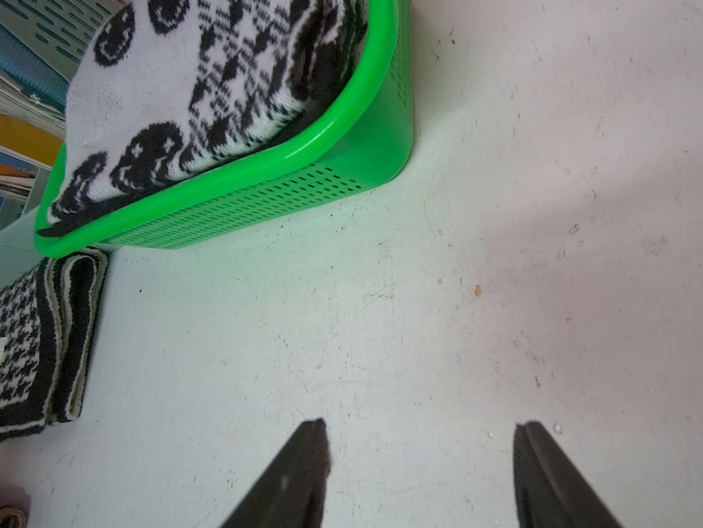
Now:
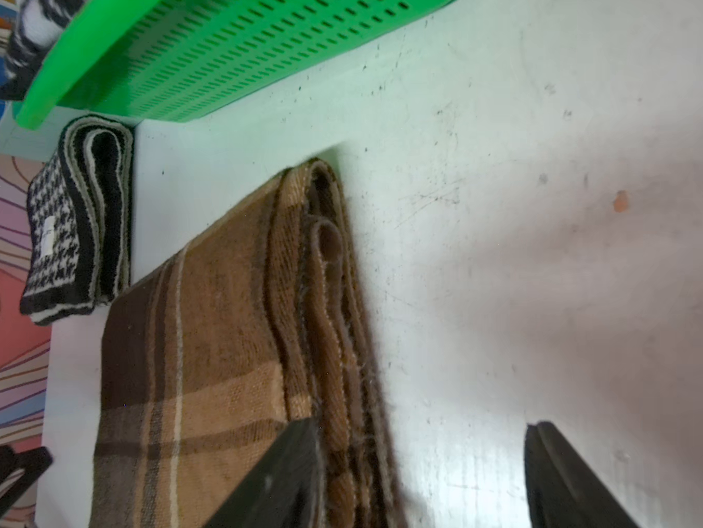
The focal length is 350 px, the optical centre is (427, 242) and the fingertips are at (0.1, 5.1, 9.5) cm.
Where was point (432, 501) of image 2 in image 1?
[381, 511]
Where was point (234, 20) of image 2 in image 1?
[255, 193]
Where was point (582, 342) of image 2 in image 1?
[465, 371]
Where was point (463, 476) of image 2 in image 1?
[402, 484]
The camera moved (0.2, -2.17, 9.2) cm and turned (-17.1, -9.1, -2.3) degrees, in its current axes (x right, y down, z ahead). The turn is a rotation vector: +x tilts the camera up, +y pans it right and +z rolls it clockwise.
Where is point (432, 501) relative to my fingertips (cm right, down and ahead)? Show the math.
Match in image 1: (381, 511)
Lens distortion: small
With the camera's turn undone = (381, 511) rotated by (17.1, 9.1, 2.3) degrees = (433, 370)
Parallax in y = 370 - 501 = -131 px
Pixels from centre = 370 - 242 = 128 px
Depth = (focal length * move down - pixels from centre * move ahead) / parallax = (350 * (-2.17) - 128 * 9.2) / (-131) = (-759.5 - 1177.6) / (-131) = -1937.1 / (-131) = 14.8 cm
Right of the camera: about 0.2 cm
Down from the camera: about 10.2 cm
Offset = (right, down, depth) - fingertips = (0.2, 10.2, 14.8) - (0.1, 5.1, 9.5) = (0.1, 5.1, 5.3) cm
Between the fingers? no
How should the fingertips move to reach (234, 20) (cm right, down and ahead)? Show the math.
Match in image 1: (255, 193)
Lens distortion: small
With the camera's turn undone = (255, 193) rotated by (17.1, 9.1, 2.3) degrees = (312, 79)
Parallax in x = 312 - 234 = 78 px
Pixels from centre = 312 - 427 = -115 px
Depth = (focal length * move right - pixels from centre * move ahead) / parallax = (350 * 0.2 - (-115) * 9.2) / 78 = (70 - (-1058)) / 78 = 1128 / 78 = 14.5 cm
Right of the camera: about -8.0 cm
Down from the camera: about -8.6 cm
Offset = (right, down, depth) - fingertips = (-8.0, -8.6, 14.5) - (0.1, 5.1, 9.5) = (-8.1, -13.7, 5.0) cm
Between the fingers? no
